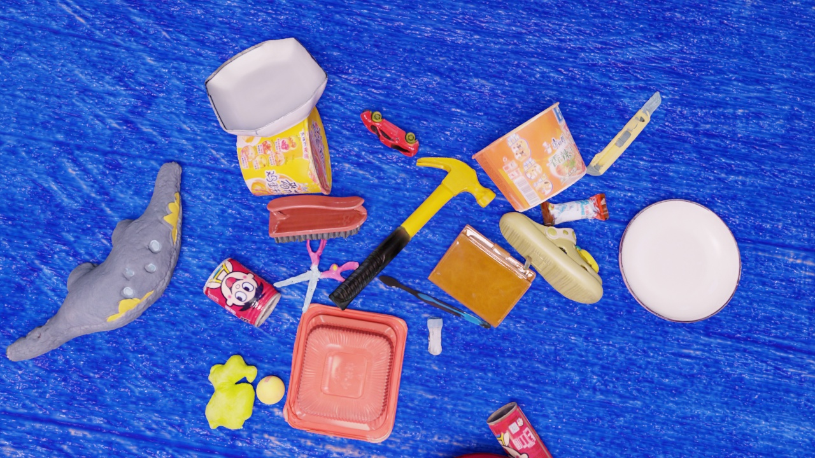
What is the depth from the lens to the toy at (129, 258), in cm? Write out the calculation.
Edge pixels: (179, 165), (11, 360)
True size across the view ~ 37.2 cm
Size in pixels = sqrt((179 - 11)**2 + (360 - 165)**2) = 257 px
Focal length ~ 580 px
Depth = focal length * true size / size in pixels = 580 * 37.2 / 257 = 84.0 cm
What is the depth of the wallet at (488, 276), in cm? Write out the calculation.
Edge pixels: (446, 251), (517, 302)
True size across the view ~ 13.2 cm
Size in pixels = sqrt((517 - 446)**2 + (302 - 251)**2) = 87 px
Depth = focal length * true size / size in pixels = 580 * 13.2 / 87 = 88.0 cm
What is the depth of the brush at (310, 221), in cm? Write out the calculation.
Edge pixels: (269, 221), (367, 213)
True size across the view ~ 14.7 cm
Size in pixels = sqrt((367 - 269)**2 + (221 - 213)**2) = 98 px
Depth = focal length * true size / size in pixels = 580 * 14.7 / 98 = 87.0 cm
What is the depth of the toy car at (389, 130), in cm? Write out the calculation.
Edge pixels: (360, 114), (418, 150)
True size across the view ~ 10.6 cm
Size in pixels = sqrt((418 - 360)**2 + (150 - 114)**2) = 68 px
Depth = focal length * true size / size in pixels = 580 * 10.6 / 68 = 90.4 cm
